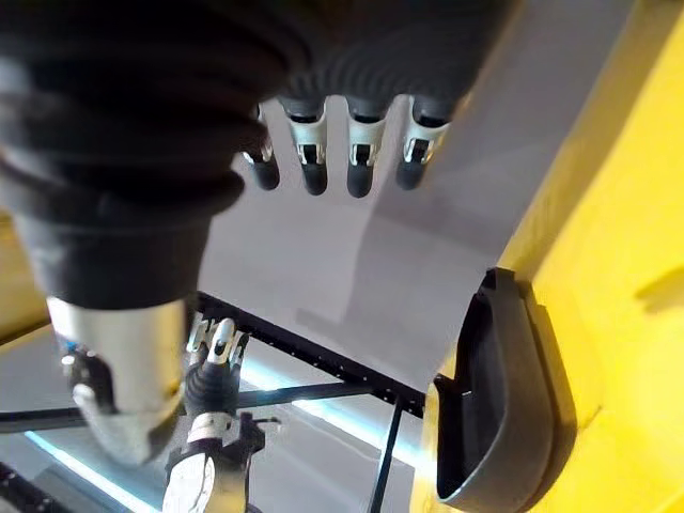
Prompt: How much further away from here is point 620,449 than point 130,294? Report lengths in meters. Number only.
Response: 0.153

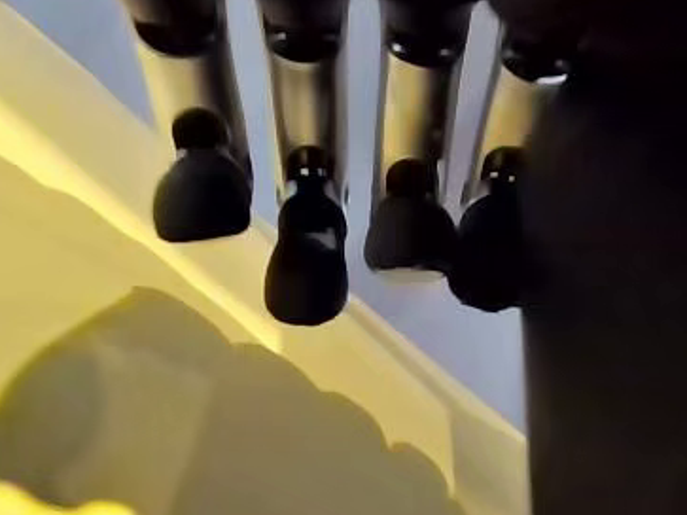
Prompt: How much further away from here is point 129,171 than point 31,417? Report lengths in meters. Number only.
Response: 0.035

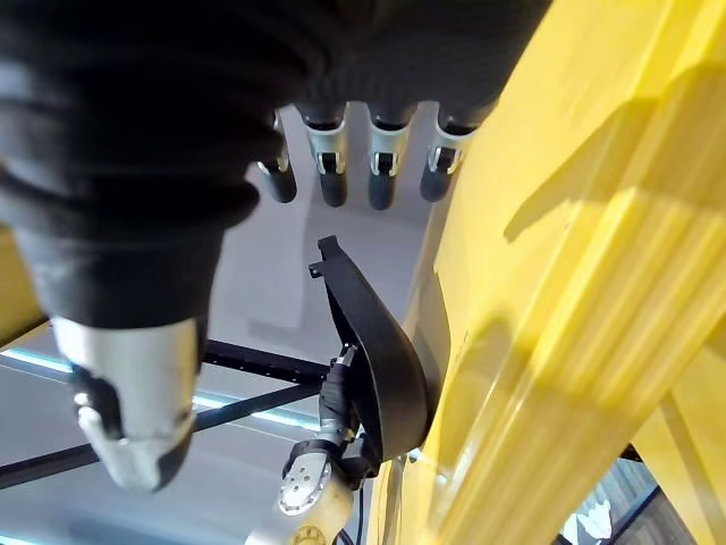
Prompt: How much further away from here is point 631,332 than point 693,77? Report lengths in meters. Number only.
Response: 0.020

